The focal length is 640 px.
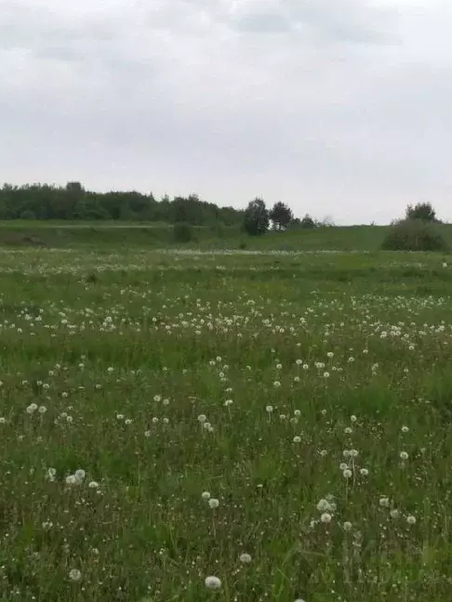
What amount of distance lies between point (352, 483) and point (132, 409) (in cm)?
267

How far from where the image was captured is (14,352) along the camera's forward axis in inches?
374

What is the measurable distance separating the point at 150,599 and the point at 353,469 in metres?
2.29

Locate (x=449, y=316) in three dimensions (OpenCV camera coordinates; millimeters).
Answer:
(5071, 348, 14511)

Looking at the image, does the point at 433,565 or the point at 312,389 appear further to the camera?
the point at 312,389

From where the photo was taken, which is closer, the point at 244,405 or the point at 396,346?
the point at 244,405

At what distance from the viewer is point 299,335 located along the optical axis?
10778 mm

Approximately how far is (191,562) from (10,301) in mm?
11802

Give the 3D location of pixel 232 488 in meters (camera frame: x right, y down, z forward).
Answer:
(0.05, 1.43, 4.88)

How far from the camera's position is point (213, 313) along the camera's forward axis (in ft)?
45.7

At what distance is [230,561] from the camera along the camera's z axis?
381 centimetres

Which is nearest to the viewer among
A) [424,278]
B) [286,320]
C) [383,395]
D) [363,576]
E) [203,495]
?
[363,576]

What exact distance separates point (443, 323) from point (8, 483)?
10394 millimetres

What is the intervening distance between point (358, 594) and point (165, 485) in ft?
6.08

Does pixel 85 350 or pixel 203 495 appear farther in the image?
pixel 85 350

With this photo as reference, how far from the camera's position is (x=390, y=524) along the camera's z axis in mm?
4298

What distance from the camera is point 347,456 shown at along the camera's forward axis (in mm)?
5393

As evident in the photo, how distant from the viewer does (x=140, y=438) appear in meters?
5.84

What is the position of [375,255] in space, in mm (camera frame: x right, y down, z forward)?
(9302, -2810, 39827)

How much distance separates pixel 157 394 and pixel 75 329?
424 cm

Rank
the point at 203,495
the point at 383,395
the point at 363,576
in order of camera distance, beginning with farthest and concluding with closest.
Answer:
the point at 383,395 > the point at 203,495 > the point at 363,576

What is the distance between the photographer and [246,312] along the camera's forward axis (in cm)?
1414

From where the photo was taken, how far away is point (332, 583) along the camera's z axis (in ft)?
11.8
